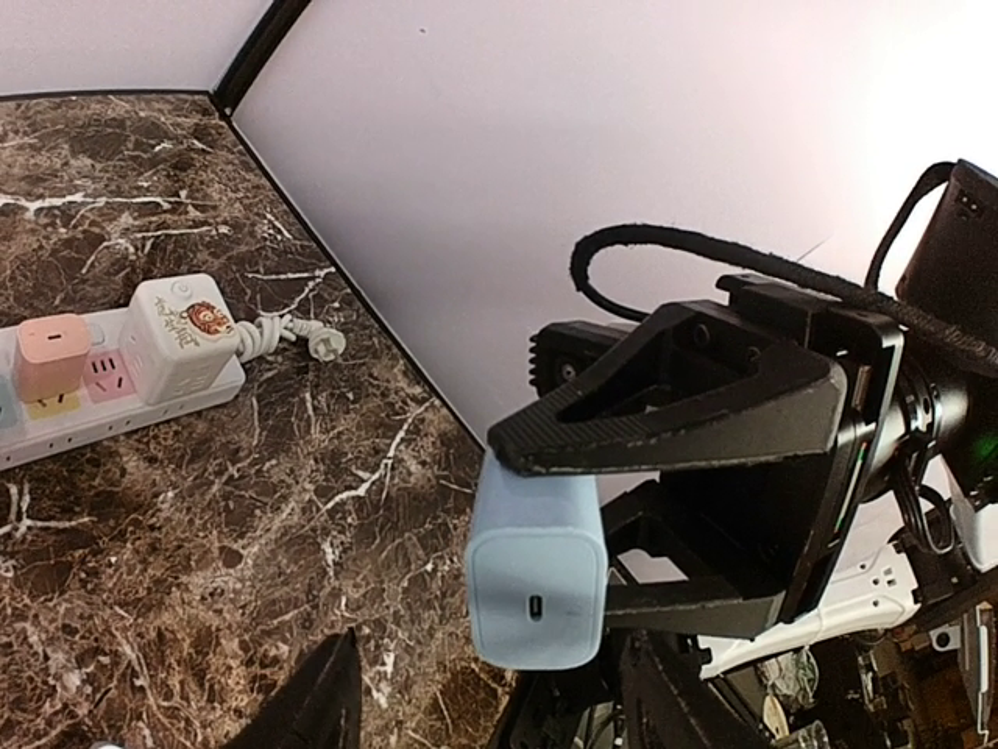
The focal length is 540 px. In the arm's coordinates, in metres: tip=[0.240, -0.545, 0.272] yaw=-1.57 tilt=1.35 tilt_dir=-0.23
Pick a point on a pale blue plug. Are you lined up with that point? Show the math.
Pale blue plug: at (535, 568)
Where the gripper would land, going straight down: (171, 724)
Gap right in the picture: about -0.001 m
Gap up in the picture: about 0.016 m
Picture right, in the arm's axes = (cos(yaw), sin(yaw)) = (cos(-1.57), sin(-1.57)) = (0.001, -1.000)
Picture up, in the arm's axes = (-sin(yaw), cos(yaw)) = (1.000, 0.001)
Move = gap right * picture right + gap up * picture up = -0.001 * (0.001, -1.000) + 0.016 * (1.000, 0.001) = (0.016, 0.001) m
New position = tip + move = (0.240, -0.545) + (0.016, 0.001) = (0.256, -0.544) m
Length of the move = sqrt(0.016^2 + 0.001^2) = 0.016 m
Lined up (within 0.02 m)? 0.016 < 0.02, so yes
